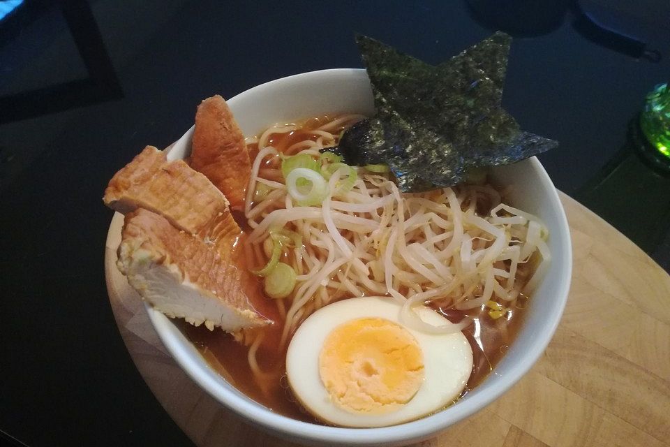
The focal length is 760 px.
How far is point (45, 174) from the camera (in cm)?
35.5
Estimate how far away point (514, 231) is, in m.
0.26
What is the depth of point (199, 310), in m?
0.23
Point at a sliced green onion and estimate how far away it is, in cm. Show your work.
Pixel: (306, 186)
Edge pixels: (287, 175), (325, 198)
Apparent size = sqrt((325 - 287)^2 + (198 - 175)^2) = 44 px
Real size: about 1.6 cm
Depth = focal length * real size / apparent size = 760 * 1.6 / 44 = 27.6 cm
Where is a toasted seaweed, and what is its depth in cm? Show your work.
Pixel: (438, 116)
Edge pixels: (344, 133), (553, 141)
Apparent size = sqrt((553 - 344)^2 + (141 - 133)^2) = 209 px
Real size: about 7.5 cm
Depth = focal length * real size / apparent size = 760 * 7.5 / 209 = 27.3 cm
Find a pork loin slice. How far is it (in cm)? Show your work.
Pixel: (183, 274)
Edge pixels: (122, 230), (260, 325)
Apparent size = sqrt((260 - 122)^2 + (325 - 230)^2) = 168 px
Real size: about 5.0 cm
Depth = focal length * real size / apparent size = 760 * 5.0 / 168 = 22.6 cm
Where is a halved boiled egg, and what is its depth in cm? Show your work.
Pixel: (374, 364)
Edge pixels: (286, 360), (472, 367)
Apparent size = sqrt((472 - 286)^2 + (367 - 360)^2) = 186 px
Real size: about 5.9 cm
Depth = focal length * real size / apparent size = 760 * 5.9 / 186 = 24.1 cm
